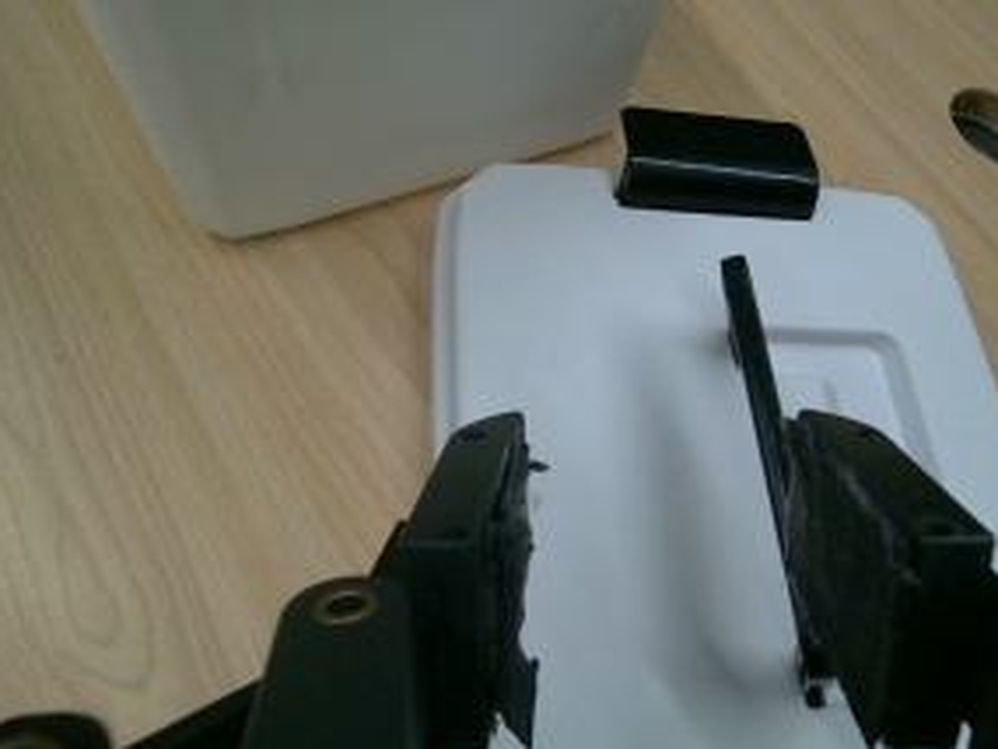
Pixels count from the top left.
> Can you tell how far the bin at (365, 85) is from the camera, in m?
~0.205 meters.
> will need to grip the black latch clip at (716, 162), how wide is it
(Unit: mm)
~31 millimeters.
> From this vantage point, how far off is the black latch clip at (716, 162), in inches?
~9.4 inches.
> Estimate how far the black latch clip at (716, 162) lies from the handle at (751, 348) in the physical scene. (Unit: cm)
~6.6 centimeters.
